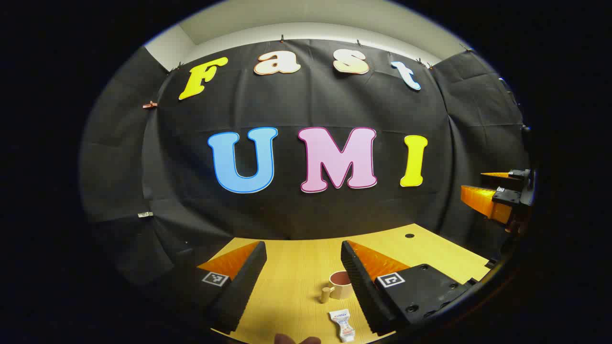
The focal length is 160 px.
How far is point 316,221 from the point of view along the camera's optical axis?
2.322 ft

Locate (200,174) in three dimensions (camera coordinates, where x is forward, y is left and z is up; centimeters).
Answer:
(62.1, 51.5, 1.0)

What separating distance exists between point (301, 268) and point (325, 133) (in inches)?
24.67

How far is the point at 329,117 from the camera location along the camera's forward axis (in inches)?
24.05

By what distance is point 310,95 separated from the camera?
0.582 meters

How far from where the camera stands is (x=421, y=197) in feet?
2.220

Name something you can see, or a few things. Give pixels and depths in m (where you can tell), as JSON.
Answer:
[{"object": "pink cup", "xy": [341, 283]}, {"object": "wooden desktop", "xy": [297, 277], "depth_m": 0.421}, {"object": "white toothpaste tube", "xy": [343, 324]}]

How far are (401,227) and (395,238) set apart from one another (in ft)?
0.427

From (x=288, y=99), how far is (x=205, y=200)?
67.4 centimetres

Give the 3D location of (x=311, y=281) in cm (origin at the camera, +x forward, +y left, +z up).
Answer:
(39.8, -2.2, -40.0)

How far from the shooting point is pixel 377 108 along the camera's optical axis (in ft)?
2.004

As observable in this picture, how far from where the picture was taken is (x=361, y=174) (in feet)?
2.157

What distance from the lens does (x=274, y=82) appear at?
1.849 ft

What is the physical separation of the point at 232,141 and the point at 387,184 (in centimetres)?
75.4

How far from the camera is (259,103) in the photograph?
58.0 cm
